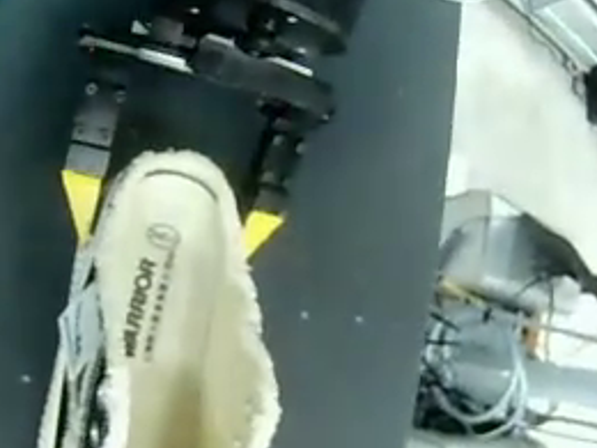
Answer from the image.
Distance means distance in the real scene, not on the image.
How much distance lies between the spot at pixel (363,19) and the spot at pixel (432,152), point to point? Answer in a sentence.
Measured in 3D, the distance from the spot at pixel (363,19) to the spot at pixel (432,152) is 12.0 centimetres.
Please compute the straight-line distance between the spot at pixel (154,336) and the spot at pixel (448,198). Answer in a sentence.
The spot at pixel (154,336) and the spot at pixel (448,198) sit about 96.0 centimetres from each other.
Is it the case that the spot at pixel (432,152) lies farther from the camera than the spot at pixel (448,198)?
no
The spot at pixel (568,37) is it farther from camera than the spot at pixel (435,141)?
yes
Estimate the camera's range to the spot at pixel (363,19). Answer in a sentence.
The spot at pixel (363,19) appears at a camera distance of 36.3 centimetres.
What distance is the spot at pixel (154,336) from the camera at? Answer in a sentence.
The camera is separated from the spot at pixel (154,336) by 23.6 centimetres.
distance camera the spot at pixel (189,143)
Answer in a sentence.
In camera coordinates, the spot at pixel (189,143) has a depth of 28.2 centimetres.
